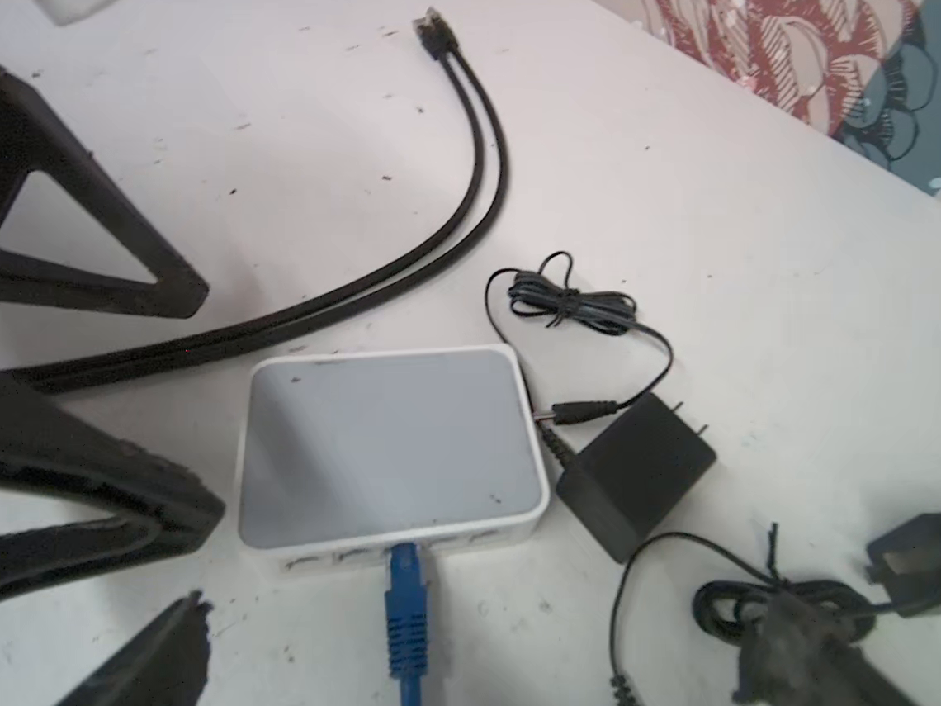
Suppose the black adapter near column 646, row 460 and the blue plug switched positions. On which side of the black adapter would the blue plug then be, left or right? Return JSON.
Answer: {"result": "right"}
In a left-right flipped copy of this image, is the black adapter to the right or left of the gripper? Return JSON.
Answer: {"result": "left"}
